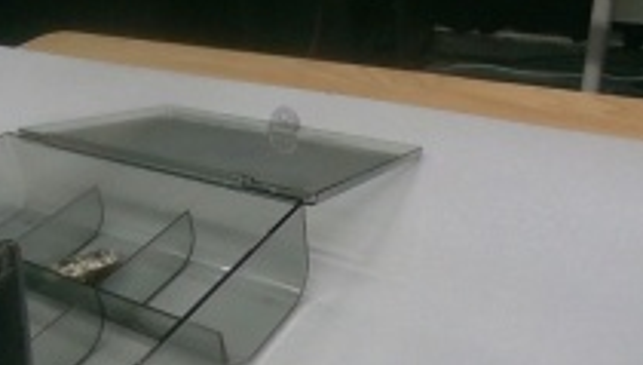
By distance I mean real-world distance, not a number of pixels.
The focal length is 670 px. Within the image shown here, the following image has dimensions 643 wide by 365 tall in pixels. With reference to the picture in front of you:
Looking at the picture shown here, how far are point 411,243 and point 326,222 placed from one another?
44 millimetres

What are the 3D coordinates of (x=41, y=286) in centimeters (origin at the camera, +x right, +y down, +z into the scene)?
(-11.8, 4.4, 27.2)

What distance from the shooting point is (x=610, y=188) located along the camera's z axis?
331 millimetres

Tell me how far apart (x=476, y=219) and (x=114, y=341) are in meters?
0.172

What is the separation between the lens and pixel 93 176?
1.052 feet

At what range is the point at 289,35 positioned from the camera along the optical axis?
1.766m

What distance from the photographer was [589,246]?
29.3 centimetres

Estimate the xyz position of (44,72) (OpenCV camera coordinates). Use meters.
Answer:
(-0.230, -0.091, 0.547)

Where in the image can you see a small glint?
[87,265]

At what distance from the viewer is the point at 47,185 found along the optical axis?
0.346m

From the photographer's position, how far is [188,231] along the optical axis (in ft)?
0.972

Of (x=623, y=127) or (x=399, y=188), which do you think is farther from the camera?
(x=623, y=127)

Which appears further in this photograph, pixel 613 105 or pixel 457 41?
pixel 457 41

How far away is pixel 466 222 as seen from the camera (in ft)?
1.034

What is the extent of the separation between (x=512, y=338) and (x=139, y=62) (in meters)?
0.455

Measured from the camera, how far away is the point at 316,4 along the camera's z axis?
1.727m

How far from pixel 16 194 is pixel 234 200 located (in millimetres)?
145

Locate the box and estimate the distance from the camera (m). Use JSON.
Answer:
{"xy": [243, 286], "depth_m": 0.231}

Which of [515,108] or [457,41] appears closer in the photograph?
[515,108]
